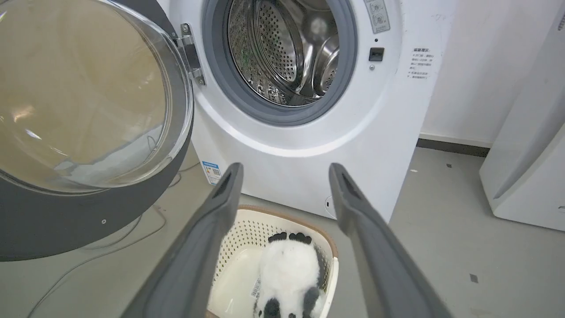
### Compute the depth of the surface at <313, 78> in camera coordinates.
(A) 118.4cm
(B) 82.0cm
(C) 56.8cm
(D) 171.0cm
(B) 82.0cm

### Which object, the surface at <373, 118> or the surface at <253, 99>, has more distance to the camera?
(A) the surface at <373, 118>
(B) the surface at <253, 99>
(B) the surface at <253, 99>

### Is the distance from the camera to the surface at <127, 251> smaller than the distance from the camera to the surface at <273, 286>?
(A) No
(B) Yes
(A) No

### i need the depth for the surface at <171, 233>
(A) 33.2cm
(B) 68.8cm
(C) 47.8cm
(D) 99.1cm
(B) 68.8cm

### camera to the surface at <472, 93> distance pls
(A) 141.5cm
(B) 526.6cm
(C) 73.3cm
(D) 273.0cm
(C) 73.3cm

